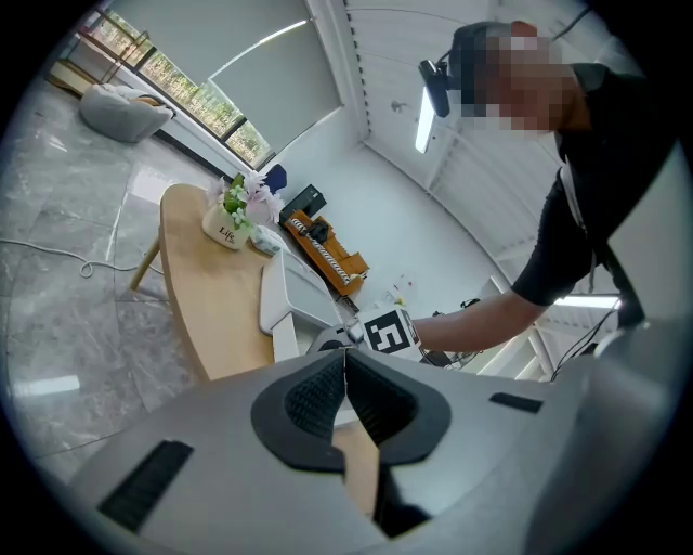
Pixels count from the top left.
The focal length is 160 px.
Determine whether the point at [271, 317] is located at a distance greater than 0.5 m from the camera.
No
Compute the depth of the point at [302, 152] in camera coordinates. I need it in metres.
2.87 m
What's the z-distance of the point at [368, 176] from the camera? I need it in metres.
3.37 m
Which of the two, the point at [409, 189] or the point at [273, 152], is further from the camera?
The point at [409, 189]
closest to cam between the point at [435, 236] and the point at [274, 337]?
The point at [274, 337]
